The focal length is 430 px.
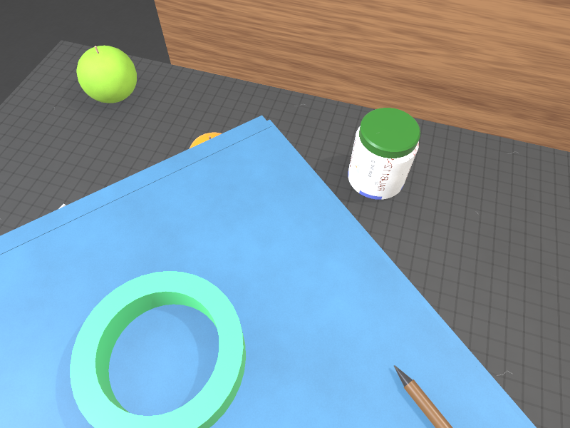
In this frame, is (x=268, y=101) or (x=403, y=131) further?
(x=268, y=101)

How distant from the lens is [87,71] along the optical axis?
58.3 cm

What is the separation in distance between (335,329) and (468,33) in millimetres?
736

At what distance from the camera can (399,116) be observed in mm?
496

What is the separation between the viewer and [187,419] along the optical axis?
0.25 meters

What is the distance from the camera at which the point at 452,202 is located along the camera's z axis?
0.55 metres

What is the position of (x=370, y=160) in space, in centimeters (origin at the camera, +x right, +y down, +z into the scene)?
(9.8, -6.0, 49.0)

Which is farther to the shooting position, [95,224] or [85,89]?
[85,89]

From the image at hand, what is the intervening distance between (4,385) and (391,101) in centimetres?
91.9

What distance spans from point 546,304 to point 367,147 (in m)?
0.26

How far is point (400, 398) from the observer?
276 mm

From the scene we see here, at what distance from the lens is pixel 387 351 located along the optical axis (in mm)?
292

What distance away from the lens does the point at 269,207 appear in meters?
0.35

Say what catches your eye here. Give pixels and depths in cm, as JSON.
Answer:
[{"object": "jar", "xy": [383, 153], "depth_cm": 47.5}]

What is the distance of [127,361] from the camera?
28.7 centimetres

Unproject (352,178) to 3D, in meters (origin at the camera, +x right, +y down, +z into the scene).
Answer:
(0.085, -0.045, 0.545)

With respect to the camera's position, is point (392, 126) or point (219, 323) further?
point (392, 126)

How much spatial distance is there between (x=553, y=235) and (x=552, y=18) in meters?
0.45
